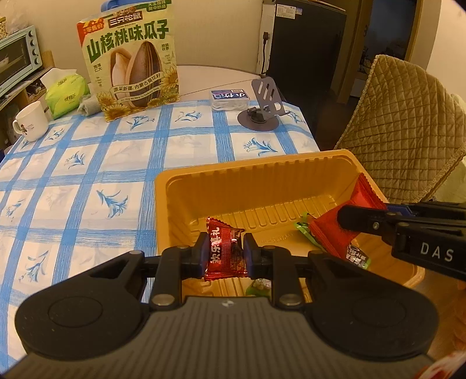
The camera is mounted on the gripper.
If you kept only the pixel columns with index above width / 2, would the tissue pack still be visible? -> no
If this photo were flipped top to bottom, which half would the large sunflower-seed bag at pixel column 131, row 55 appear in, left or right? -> left
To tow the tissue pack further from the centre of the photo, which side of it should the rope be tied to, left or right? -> left
